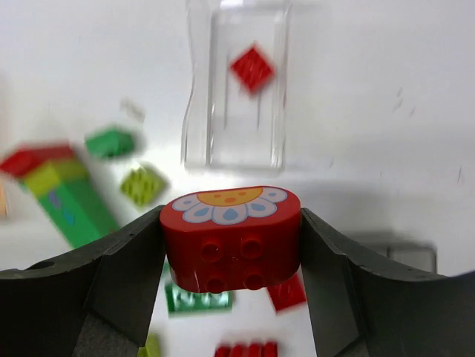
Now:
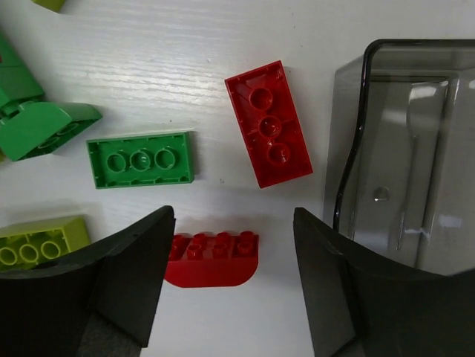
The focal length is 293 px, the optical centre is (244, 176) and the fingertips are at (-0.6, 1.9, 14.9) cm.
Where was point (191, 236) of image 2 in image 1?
[231, 348]
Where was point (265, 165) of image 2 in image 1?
[278, 298]
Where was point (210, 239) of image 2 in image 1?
[244, 350]
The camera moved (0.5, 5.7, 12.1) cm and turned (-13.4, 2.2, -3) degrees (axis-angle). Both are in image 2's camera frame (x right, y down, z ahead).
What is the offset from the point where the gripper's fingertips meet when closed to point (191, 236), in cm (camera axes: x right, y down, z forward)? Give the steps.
Match in image 1: (231, 348)
Lens distortion: small, but the parallax is too slight for a reliable depth
Depth by eye ≈ 20.5 cm
Right of the camera = (x - centre x) * depth / focal length = (191 - 244) * 20.5 / 293 = -3.7 cm
Down from the camera = (y - centre y) * depth / focal length = (236 - 176) * 20.5 / 293 = 4.2 cm
Offset = (right, down, depth) - fingertips = (-3.7, 4.2, 20.5) - (-0.6, 1.9, 14.9) = (-3.1, 2.3, 5.6) cm
Is that point where the fingertips would close? no
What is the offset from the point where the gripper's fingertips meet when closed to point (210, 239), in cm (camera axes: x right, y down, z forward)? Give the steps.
Match in image 1: (244, 350)
Lens distortion: small
With the camera's turn undone = (244, 350) rotated by (13.4, -2.2, 3) degrees = (227, 267)
Parallax in y = 267 - 239 = 28 px
Pixels from centre = 267 - 176 = 91 px
Depth = (focal length * move down - pixels from centre * move ahead) / parallax = (293 * 5.7 - 91 * 12.1) / 28 = (1670.1 - 1101.1) / 28 = 569 / 28 = 20.3 cm
Right of the camera = (x - centre x) * depth / focal length = (210 - 244) * 20.3 / 293 = -2.4 cm
Down from the camera = (y - centre y) * depth / focal length = (239 - 176) * 20.3 / 293 = 4.4 cm
Offset = (right, down, depth) - fingertips = (-2.4, 4.4, 20.3) - (-0.6, 1.9, 14.9) = (-1.8, 2.5, 5.4) cm
Is that point where the fingertips would close? no
